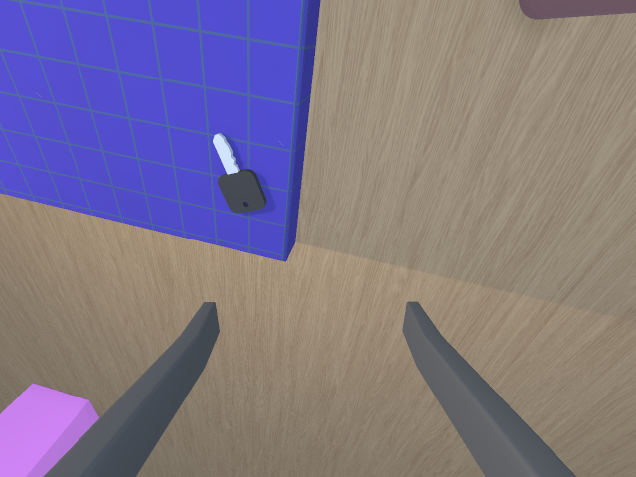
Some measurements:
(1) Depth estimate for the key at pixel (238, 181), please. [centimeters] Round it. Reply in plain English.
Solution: Close to 20 centimetres.
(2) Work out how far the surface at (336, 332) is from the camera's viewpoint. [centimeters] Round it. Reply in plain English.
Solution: Depth: 119 centimetres.
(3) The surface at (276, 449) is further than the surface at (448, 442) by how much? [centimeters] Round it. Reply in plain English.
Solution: Looks like 45 centimetres.
